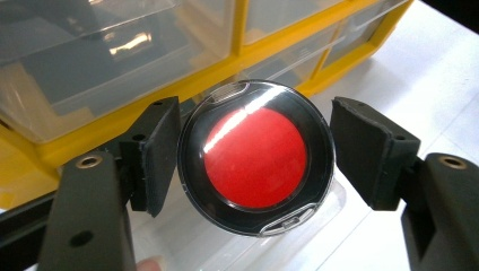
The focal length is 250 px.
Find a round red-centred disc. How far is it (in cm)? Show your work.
Position in the image: (254, 149)
Edge pixels: (204, 163), (306, 153)
Span in the image = √((306 − 204)² + (163 − 153)²) = 102 px
Real span ≈ 3.7 cm
Depth = focal length × real span / span in the image = 250 × 3.7 / 102 = 9.1 cm
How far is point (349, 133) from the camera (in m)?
0.096
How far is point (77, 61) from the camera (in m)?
0.097
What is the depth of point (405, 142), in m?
0.074
